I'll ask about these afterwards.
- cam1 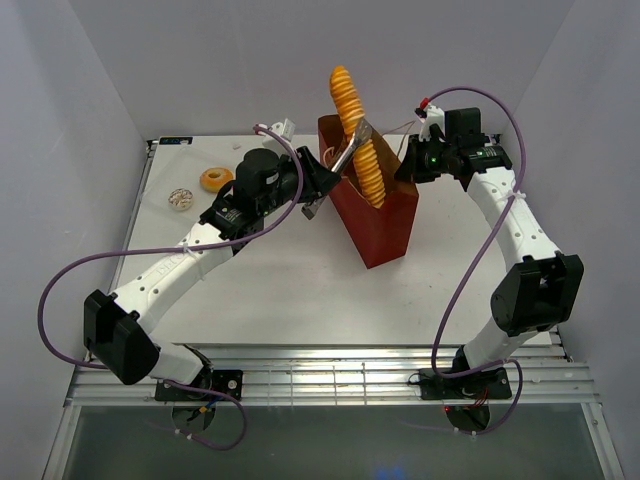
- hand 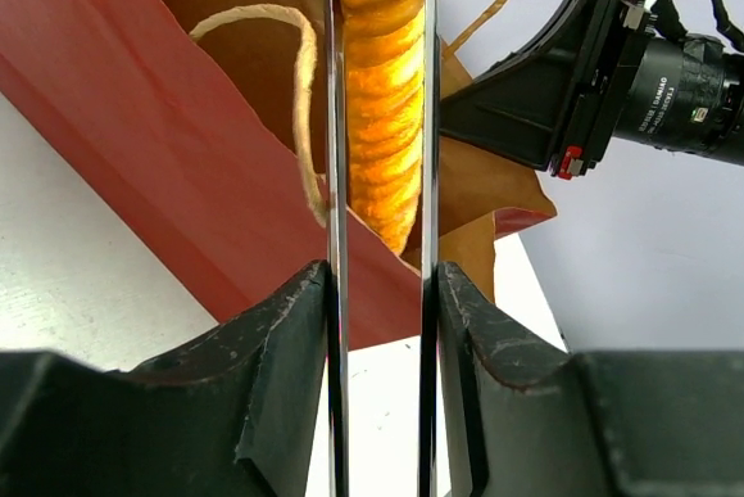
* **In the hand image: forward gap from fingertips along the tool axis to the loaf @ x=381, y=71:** 5.9cm.
